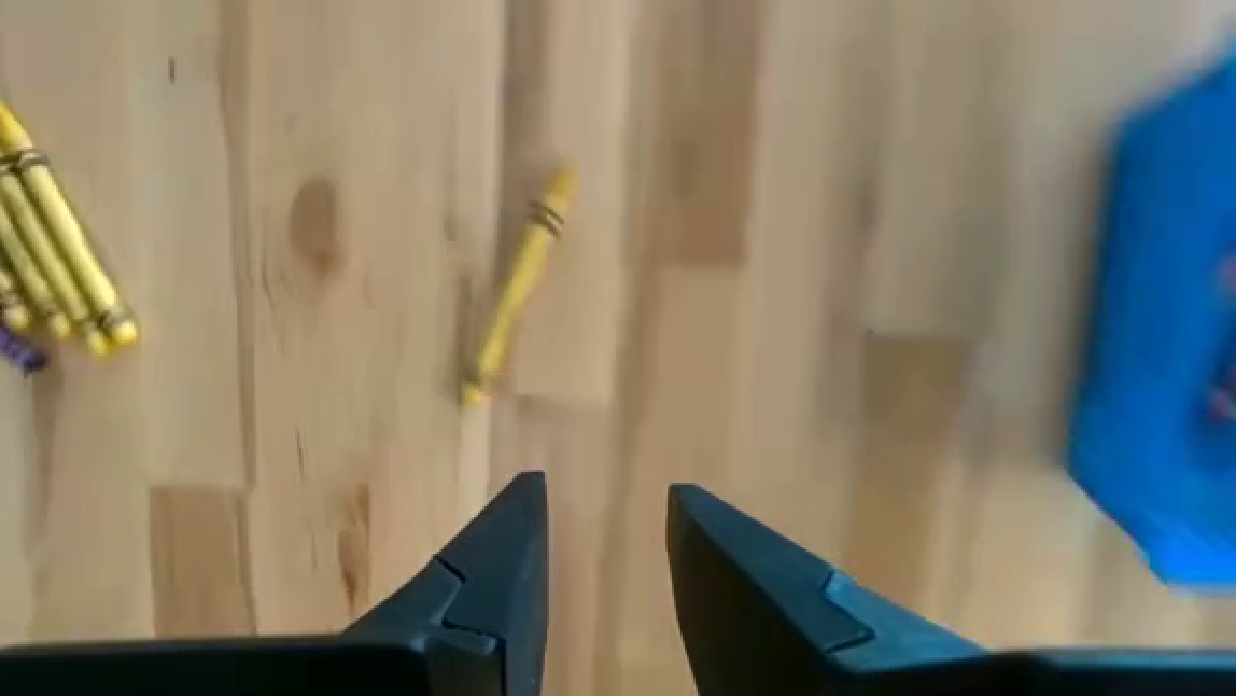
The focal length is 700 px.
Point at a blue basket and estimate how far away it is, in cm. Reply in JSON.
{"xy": [1153, 451], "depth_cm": 20.2}
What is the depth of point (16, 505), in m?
0.27
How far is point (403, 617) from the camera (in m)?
0.06
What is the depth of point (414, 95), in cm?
23.9
